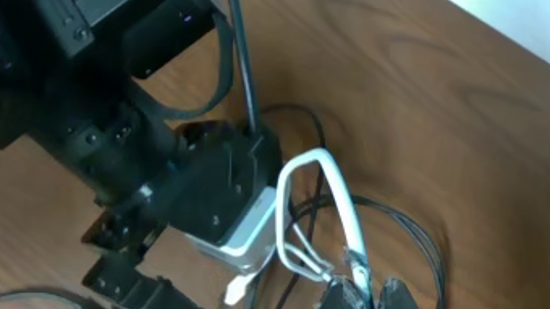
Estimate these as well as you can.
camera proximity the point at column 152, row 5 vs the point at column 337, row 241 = point at column 152, row 5
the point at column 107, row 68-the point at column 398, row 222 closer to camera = point at column 107, row 68
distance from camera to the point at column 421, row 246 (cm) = 51.4
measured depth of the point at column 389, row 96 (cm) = 57.0
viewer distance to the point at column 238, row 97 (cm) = 56.0
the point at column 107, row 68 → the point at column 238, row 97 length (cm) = 29.1
